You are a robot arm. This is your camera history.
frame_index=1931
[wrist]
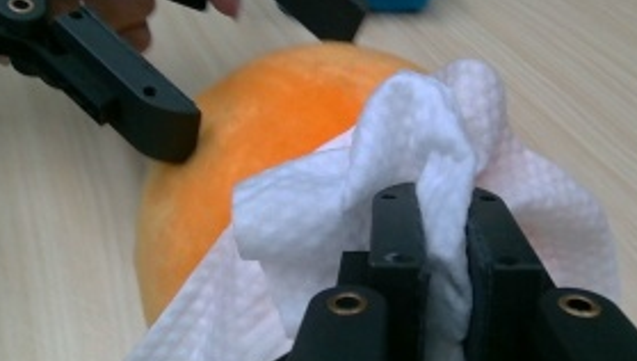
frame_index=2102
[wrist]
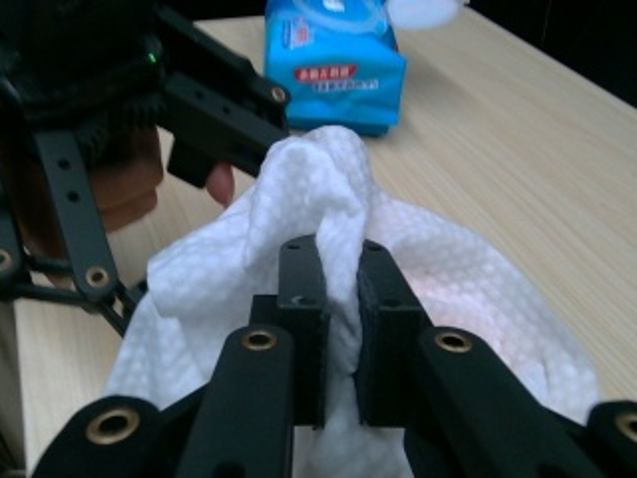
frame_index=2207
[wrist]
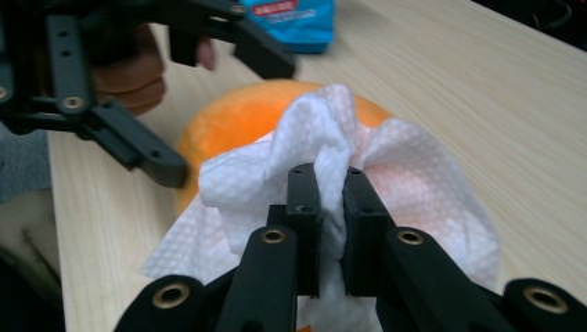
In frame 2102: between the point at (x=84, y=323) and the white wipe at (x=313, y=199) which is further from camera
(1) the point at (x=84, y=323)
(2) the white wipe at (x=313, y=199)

(1) the point at (x=84, y=323)

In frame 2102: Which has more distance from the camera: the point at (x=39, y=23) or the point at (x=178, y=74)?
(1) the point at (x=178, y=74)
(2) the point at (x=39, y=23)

(1) the point at (x=178, y=74)

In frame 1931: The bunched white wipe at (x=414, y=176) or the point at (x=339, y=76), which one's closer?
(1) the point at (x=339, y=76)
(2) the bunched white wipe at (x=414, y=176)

(2) the bunched white wipe at (x=414, y=176)

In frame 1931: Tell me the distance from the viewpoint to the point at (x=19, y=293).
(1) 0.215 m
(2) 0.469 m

(1) 0.215 m

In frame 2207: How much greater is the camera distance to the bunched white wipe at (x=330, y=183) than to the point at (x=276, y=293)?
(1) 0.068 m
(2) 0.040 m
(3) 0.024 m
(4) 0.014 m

(2) 0.040 m

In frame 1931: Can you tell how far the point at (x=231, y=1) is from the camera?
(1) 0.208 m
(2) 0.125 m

(1) 0.208 m

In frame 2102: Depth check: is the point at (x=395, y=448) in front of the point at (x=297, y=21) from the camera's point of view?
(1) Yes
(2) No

(1) Yes

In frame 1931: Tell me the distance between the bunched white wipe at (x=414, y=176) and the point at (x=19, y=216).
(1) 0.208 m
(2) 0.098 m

(1) 0.208 m

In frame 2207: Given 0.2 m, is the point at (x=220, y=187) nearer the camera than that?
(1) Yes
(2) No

(1) Yes

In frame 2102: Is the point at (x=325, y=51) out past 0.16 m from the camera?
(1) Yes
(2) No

(1) Yes

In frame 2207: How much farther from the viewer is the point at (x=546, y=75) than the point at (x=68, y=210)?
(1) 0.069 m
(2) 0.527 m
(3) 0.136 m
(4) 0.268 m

(3) 0.136 m

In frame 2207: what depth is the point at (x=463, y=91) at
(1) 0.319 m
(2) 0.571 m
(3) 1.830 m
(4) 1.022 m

(1) 0.319 m

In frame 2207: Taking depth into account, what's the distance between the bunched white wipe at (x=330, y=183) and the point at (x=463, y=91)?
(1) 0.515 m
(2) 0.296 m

(2) 0.296 m

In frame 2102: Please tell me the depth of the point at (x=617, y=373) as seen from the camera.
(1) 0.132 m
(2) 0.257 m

(2) 0.257 m

